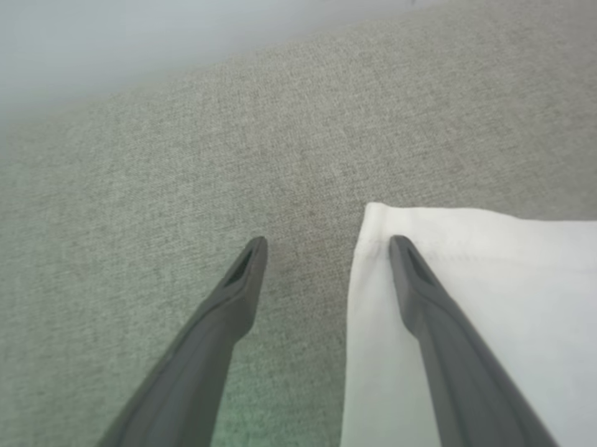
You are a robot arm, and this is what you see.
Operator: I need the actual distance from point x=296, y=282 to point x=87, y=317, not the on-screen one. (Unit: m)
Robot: 0.075 meters
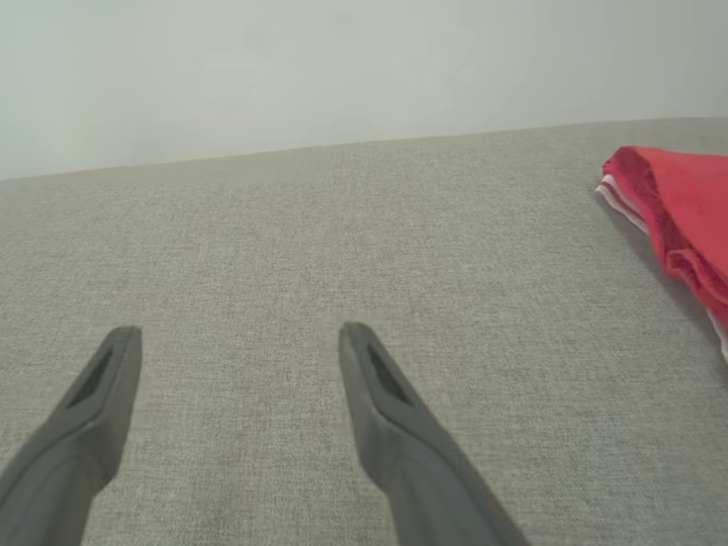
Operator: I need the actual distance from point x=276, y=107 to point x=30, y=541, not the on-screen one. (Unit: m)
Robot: 0.552 meters
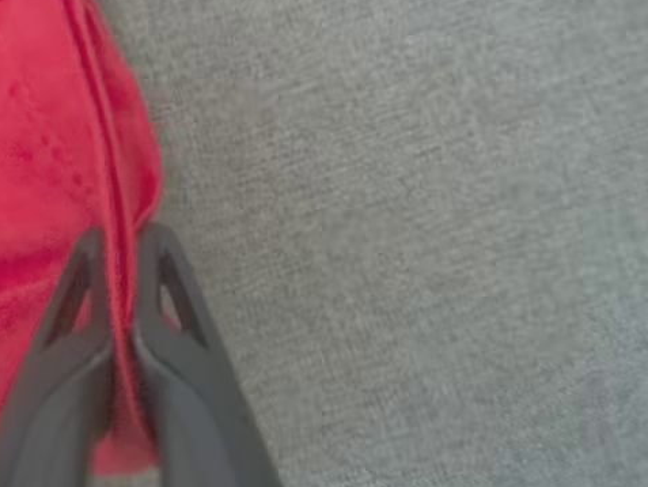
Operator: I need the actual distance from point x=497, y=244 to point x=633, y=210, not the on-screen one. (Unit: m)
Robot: 0.026 meters
